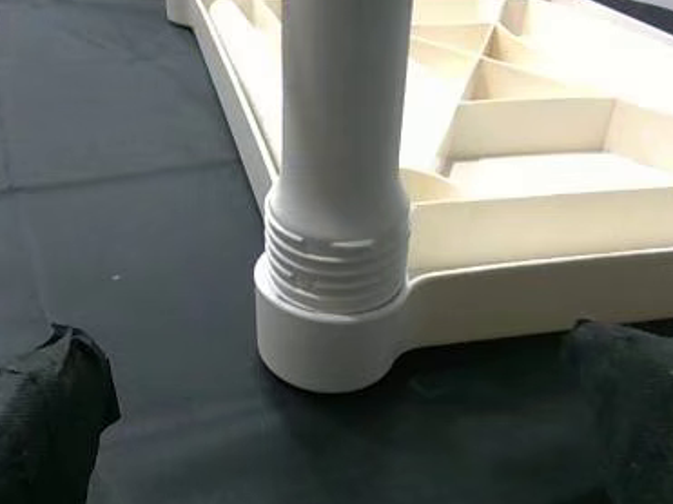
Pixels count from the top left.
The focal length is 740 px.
Camera-to-pixel x=321, y=149 range in metres?
Answer:
0.228
Camera-to-pixel x=216, y=236 range in metres?
Answer:
0.365
Camera-to-pixel x=302, y=135 range in metres?
Answer:
0.229
Camera-to-pixel x=458, y=399 range in metres?
Answer:
0.273
Camera-to-pixel x=356, y=24 range in metres?
Answer:
0.208
Camera-to-pixel x=389, y=42 range in metres?
Answer:
0.214
Tell me the distance between pixel x=216, y=236 and pixel x=184, y=106. (in metres)
Answer:
0.174
dist pixel x=458, y=399 to pixel x=389, y=42 in metres?
Answer:
0.132
